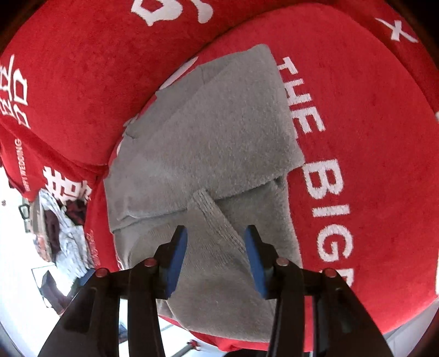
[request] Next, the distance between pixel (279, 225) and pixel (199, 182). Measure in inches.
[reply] Roughly 3.8 in.
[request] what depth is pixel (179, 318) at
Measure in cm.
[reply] Roughly 17.5 cm.
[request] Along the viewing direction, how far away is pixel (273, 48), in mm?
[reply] Roughly 139 mm.
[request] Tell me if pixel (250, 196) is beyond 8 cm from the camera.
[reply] Yes.
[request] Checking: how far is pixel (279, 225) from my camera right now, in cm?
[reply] Roughly 13.1 cm.
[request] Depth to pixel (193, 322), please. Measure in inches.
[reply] Roughly 6.5 in.
